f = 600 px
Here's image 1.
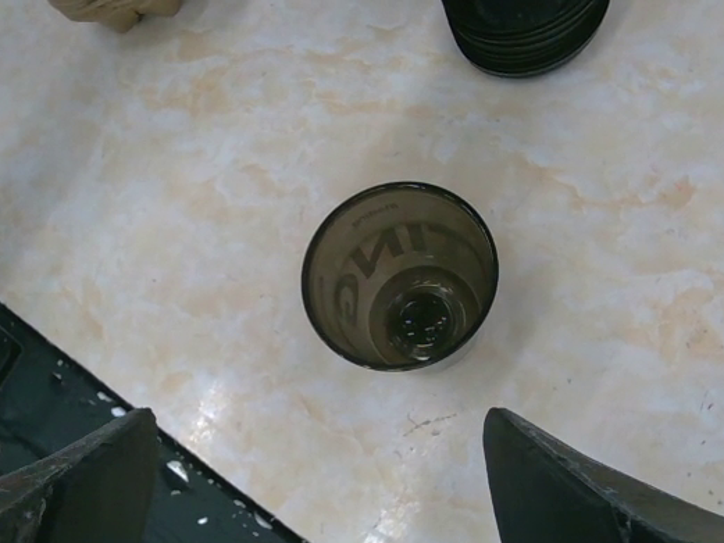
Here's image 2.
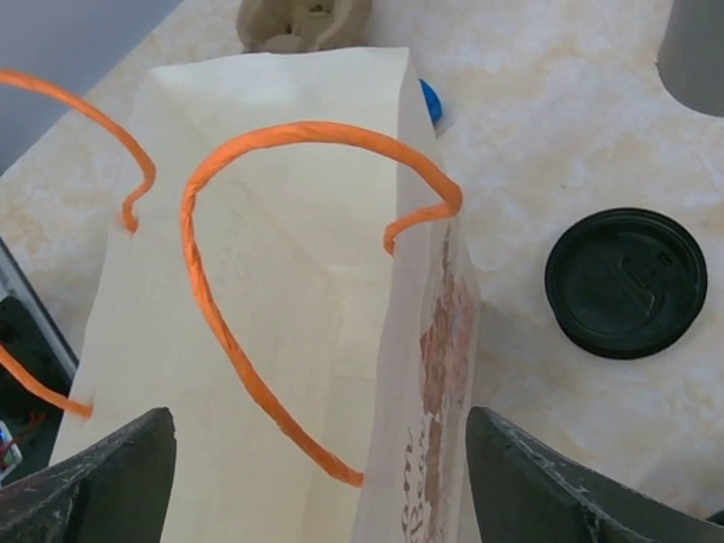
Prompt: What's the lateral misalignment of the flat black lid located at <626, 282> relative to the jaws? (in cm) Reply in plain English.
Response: The left/right gap between the gripper fingers and the flat black lid located at <626, 282> measures 18.8 centimeters right.

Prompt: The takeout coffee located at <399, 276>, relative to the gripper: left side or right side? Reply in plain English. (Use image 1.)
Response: To center on the takeout coffee located at <399, 276>, the arm must translate right.

